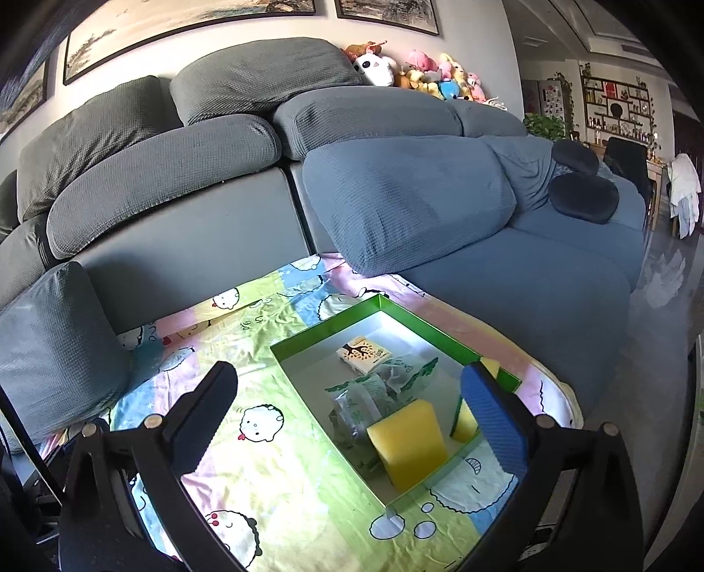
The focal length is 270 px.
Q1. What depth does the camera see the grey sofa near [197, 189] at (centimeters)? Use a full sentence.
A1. Seen from the camera, the grey sofa near [197, 189] lies at a depth of 55.2 centimeters.

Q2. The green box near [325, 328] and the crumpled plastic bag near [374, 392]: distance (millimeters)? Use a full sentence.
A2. From the green box near [325, 328] to the crumpled plastic bag near [374, 392] it is 153 millimeters.

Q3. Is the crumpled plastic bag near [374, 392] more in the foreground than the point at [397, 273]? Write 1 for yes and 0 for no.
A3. 1

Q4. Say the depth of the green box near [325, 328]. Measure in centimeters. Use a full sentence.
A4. The camera sees the green box near [325, 328] at a depth of 39.5 centimeters.

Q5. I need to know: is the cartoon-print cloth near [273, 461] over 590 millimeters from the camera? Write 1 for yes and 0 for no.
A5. 0

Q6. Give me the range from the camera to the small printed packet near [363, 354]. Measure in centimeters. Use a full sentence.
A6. Relative to the camera, the small printed packet near [363, 354] sits at a depth of 38.1 centimeters.

